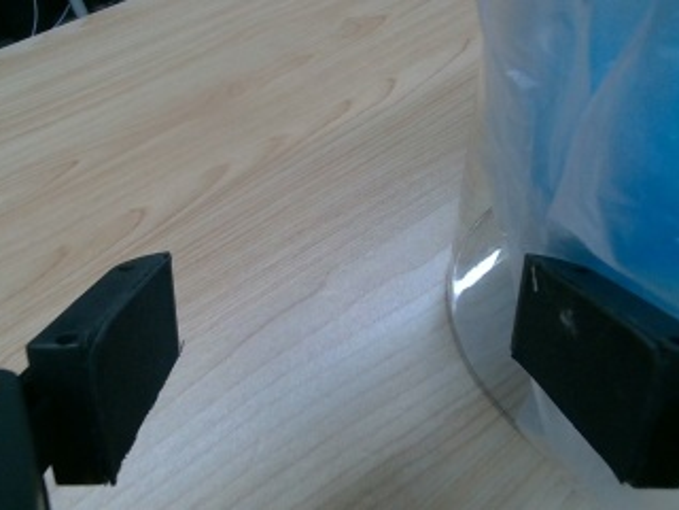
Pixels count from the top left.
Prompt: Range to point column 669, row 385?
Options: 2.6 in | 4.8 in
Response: 2.6 in

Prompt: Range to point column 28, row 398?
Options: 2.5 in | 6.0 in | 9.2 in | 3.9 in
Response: 2.5 in

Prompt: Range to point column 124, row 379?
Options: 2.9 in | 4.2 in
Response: 2.9 in

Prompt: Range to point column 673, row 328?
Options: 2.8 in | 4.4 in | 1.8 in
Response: 2.8 in

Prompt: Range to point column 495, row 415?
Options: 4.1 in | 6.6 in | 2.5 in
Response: 6.6 in

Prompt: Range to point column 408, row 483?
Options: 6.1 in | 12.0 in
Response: 6.1 in

